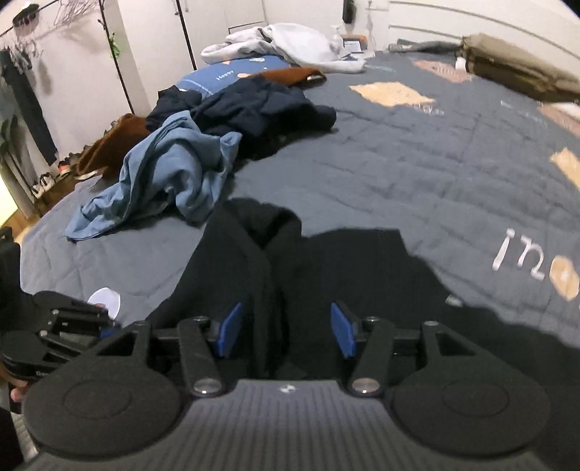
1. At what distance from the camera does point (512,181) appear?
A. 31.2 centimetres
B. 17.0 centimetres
A
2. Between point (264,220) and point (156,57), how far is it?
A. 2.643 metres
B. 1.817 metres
B
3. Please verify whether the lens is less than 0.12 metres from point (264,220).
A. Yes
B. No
B
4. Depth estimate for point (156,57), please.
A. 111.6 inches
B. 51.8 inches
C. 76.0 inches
B
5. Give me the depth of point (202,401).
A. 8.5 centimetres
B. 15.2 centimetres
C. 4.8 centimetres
C
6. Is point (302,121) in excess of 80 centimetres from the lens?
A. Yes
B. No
B
